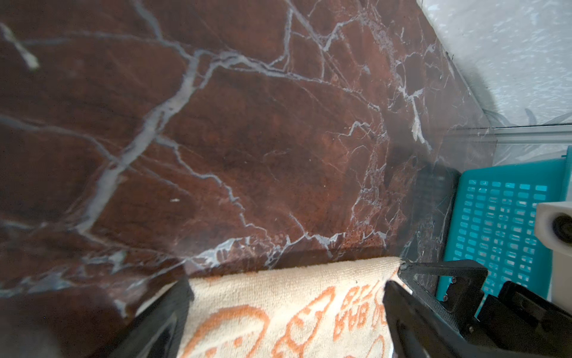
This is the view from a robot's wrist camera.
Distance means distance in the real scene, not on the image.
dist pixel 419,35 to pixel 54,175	29 centimeters
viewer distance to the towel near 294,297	13 centimeters
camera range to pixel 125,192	8 centimeters
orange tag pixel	not in this picture
